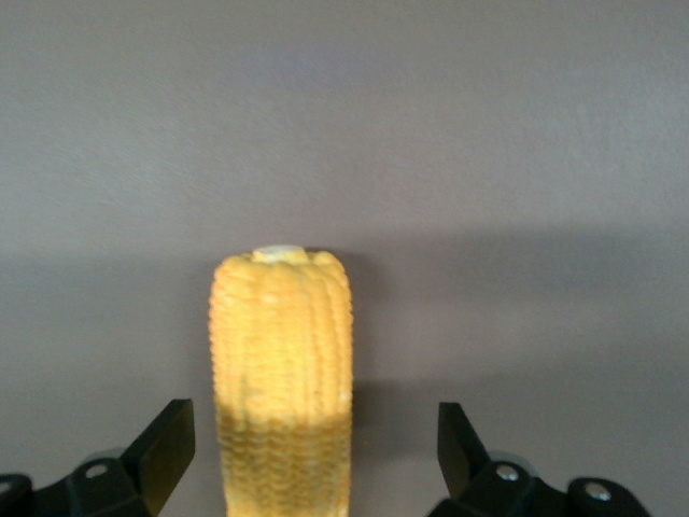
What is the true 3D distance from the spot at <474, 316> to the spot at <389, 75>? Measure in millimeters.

104 mm

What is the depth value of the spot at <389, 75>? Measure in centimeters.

16 cm

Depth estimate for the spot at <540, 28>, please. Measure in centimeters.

16 cm

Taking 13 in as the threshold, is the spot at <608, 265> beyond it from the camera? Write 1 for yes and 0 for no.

0

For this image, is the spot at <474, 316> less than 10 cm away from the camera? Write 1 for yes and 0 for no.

0

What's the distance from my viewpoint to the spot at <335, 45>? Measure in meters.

0.16 m

